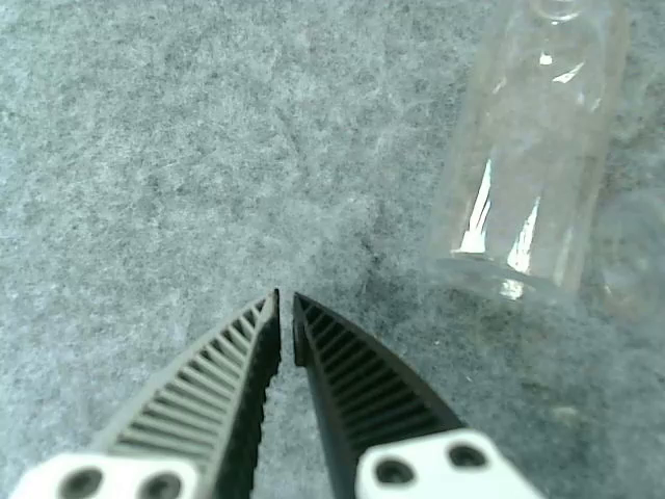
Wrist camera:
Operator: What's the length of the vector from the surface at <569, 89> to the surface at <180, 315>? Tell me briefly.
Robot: Roughly 5.6 inches in a straight line.
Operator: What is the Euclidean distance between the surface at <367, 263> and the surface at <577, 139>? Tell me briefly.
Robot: Roughly 3.0 inches.
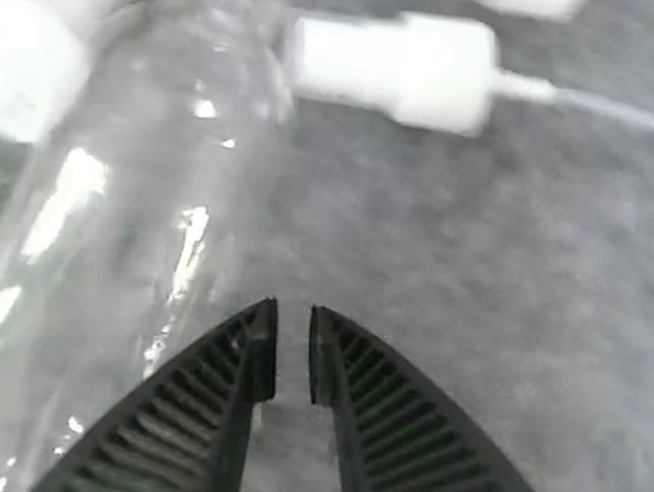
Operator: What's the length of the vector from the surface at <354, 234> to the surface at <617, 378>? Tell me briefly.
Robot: Roughly 2.8 inches in a straight line.
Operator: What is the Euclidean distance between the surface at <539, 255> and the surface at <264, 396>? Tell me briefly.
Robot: Roughly 2.8 inches.
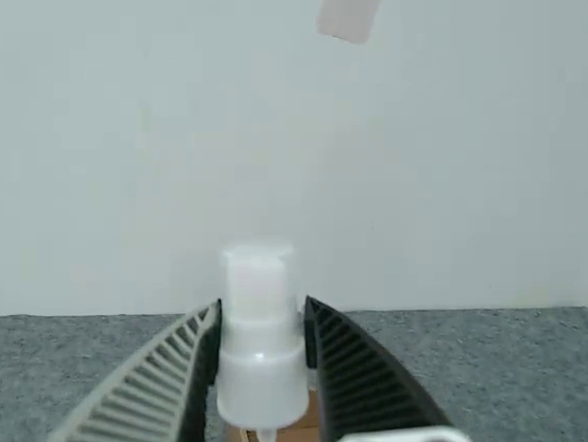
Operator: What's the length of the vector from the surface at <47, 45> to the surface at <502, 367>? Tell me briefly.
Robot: Roughly 21.6 inches in a straight line.
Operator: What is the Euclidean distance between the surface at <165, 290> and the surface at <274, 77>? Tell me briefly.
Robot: Roughly 10.3 inches.
